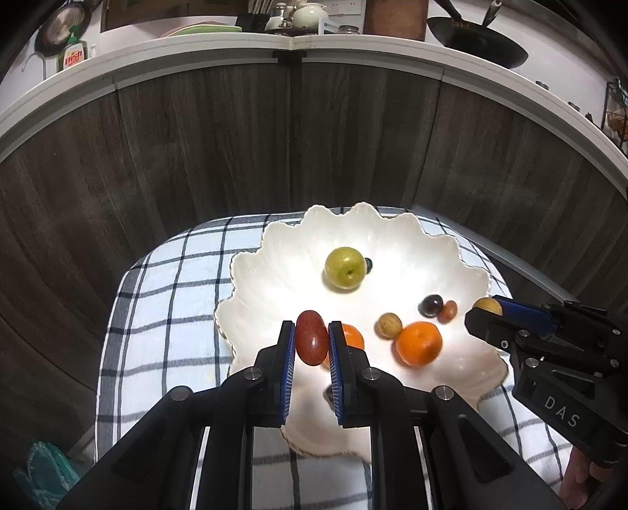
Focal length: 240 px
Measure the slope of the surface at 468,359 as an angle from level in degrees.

56

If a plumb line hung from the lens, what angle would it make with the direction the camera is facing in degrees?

47

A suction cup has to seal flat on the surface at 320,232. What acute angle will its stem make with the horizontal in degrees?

42

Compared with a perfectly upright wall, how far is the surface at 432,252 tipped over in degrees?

31

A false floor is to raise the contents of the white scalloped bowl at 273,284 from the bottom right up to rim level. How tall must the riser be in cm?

6

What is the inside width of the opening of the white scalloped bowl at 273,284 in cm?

26

